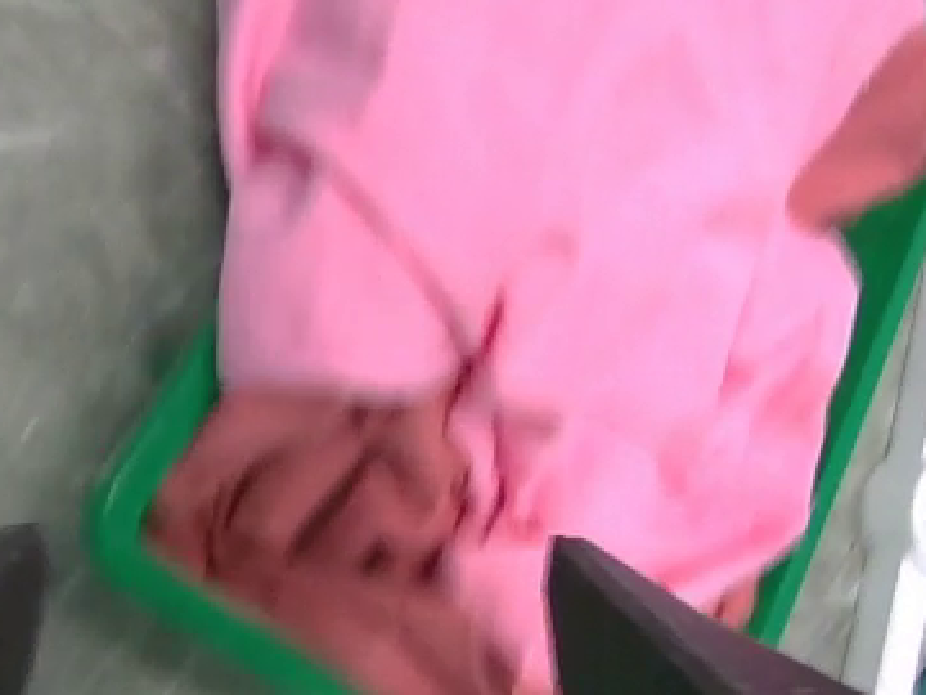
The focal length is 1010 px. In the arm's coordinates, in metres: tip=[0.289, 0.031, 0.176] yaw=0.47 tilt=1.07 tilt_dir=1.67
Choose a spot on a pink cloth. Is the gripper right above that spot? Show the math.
Pink cloth: pixel (546, 52)
Where the gripper would land: (1, 528)
Offset right in the image ≈ 0.096 m
Offset up in the image ≈ 0.118 m
Image right, in the arm's axes = (cos(yaw), sin(yaw)) = (cos(0.47), sin(0.47)) = (0.892, 0.453)
Image up, in the arm's axes = (-sin(yaw), cos(yaw)) = (-0.453, 0.892)
Move = offset right × image right + offset up × image up = 0.096 × (0.892, 0.453) + 0.118 × (-0.453, 0.892) = (0.032, 0.149) m
Goal = tip + move = (0.289, 0.031) + (0.032, 0.149) = (0.321, 0.180) m
Distance to move = √(0.032² + 0.149²) = 0.152 m
Lined up (within 0.02 m)? 0.152 ≥ 0.02, so no
